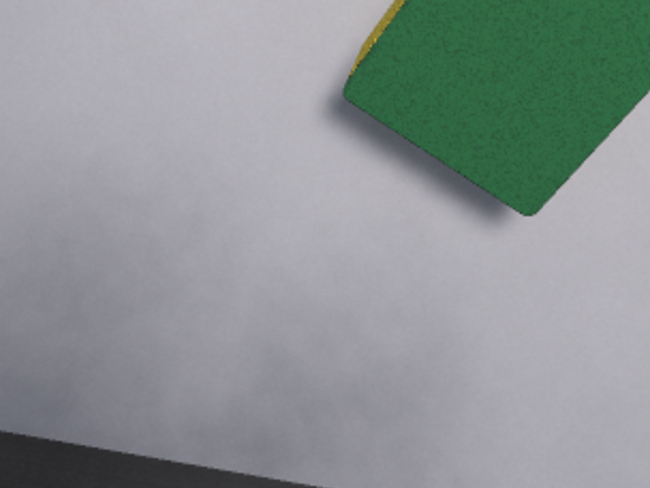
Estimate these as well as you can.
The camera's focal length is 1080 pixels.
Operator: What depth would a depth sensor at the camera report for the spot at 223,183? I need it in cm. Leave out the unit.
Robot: 40.8
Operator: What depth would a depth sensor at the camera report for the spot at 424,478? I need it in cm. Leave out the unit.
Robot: 47.5
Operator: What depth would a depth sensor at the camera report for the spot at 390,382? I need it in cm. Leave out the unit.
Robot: 44.8
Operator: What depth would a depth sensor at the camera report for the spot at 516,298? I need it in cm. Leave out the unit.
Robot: 41.0
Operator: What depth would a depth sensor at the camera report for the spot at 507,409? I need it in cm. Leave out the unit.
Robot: 44.3
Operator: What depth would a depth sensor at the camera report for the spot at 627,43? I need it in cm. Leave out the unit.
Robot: 30.5
